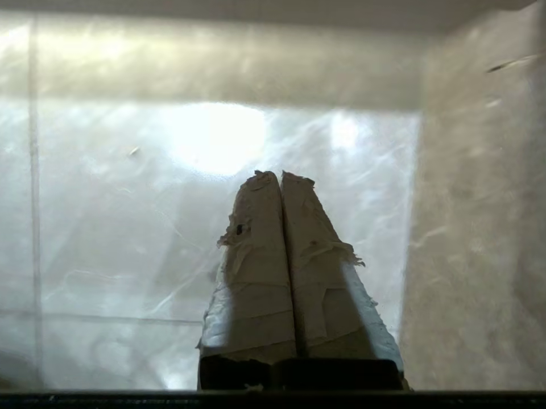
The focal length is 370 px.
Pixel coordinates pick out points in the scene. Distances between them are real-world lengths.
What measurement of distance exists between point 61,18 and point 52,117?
0.138m

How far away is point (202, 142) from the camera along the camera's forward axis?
1.732 feet

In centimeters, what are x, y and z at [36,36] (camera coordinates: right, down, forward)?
(-33.5, -23.7, 49.3)

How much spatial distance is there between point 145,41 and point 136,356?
18.58 inches

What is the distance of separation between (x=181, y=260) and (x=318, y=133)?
0.909 ft

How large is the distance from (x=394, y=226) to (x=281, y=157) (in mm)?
199

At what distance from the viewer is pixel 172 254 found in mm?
544

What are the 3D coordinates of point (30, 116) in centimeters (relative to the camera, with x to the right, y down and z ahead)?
(-35.1, -12.7, 50.6)

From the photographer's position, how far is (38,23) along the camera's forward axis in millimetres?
492

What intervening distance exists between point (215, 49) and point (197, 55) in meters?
0.028

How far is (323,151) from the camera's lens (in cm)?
54.4

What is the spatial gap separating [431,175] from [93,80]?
0.488 meters

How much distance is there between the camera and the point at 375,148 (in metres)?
0.550

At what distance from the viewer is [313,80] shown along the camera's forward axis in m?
0.531

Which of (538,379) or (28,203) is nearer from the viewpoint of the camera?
(538,379)

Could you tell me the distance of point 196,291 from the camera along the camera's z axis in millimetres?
553

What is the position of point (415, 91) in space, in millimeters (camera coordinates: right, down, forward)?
(204, -164, 546)

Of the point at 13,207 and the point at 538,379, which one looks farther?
the point at 13,207

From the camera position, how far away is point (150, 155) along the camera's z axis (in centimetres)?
52.4

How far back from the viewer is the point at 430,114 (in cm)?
52.5
